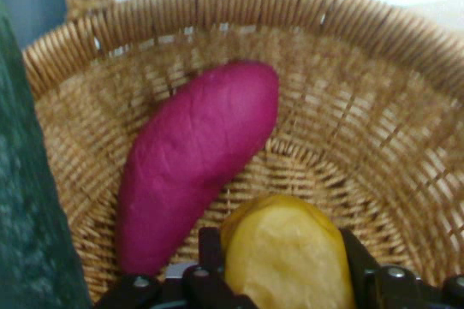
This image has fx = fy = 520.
Moving the matte magenta sweet potato at (194, 163) horizontally to reach the waxy yellow potato at (288, 265): right or left? Answer in JSON.
Answer: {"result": "right"}
Image question: is the matte magenta sweet potato at (194, 163) up or down from the waxy yellow potato at (288, 265)? Answer in JSON.
Answer: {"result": "up"}
Is the matte magenta sweet potato at (194, 163) skinnier than 1.9 centimeters? Answer in JSON.
Answer: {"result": false}
How does the waxy yellow potato at (288, 265) compare with the matte magenta sweet potato at (194, 163) in distance from the camera? Answer farther or closer. Answer in JSON.
Answer: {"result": "closer"}
